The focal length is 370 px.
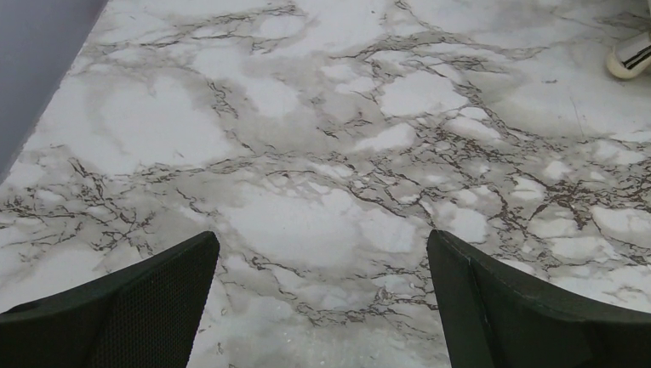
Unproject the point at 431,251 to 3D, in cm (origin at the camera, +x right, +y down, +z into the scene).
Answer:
(4.3, 2.8, 14.7)

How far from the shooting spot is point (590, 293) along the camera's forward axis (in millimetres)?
182

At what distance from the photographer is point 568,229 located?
199 mm

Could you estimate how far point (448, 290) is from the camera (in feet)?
0.402

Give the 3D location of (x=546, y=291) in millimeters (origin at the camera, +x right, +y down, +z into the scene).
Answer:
(51, 25, 83)

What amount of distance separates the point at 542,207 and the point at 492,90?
90 mm

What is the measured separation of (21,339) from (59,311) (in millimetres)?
15

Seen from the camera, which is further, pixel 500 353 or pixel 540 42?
pixel 540 42

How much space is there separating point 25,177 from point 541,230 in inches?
12.60

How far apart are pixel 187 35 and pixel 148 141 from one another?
0.103 m

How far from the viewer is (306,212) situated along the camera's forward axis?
0.712 feet

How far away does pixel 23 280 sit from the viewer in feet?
0.689

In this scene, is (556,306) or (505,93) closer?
(556,306)

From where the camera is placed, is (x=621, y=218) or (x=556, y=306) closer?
(x=556, y=306)

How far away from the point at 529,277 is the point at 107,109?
0.925 ft

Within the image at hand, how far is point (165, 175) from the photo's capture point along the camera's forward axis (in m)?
0.237

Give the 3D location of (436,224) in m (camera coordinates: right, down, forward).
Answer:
(0.063, 0.023, 0.207)

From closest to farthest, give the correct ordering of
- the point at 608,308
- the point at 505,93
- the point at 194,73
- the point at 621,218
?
1. the point at 608,308
2. the point at 621,218
3. the point at 505,93
4. the point at 194,73

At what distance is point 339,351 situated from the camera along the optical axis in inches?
7.07

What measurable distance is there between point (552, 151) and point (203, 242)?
21.0cm

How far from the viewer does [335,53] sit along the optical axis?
0.277m

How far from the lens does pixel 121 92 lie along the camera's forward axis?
27.4cm

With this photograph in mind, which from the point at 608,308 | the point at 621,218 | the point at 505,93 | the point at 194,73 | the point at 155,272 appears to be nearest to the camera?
the point at 608,308
